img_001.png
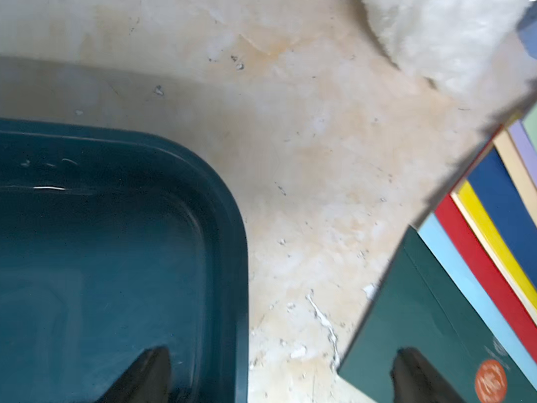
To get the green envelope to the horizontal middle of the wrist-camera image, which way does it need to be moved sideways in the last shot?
left
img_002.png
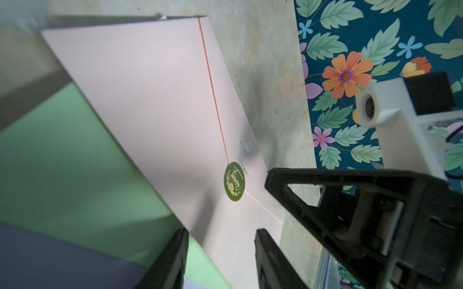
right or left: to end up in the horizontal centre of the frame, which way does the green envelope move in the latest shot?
right
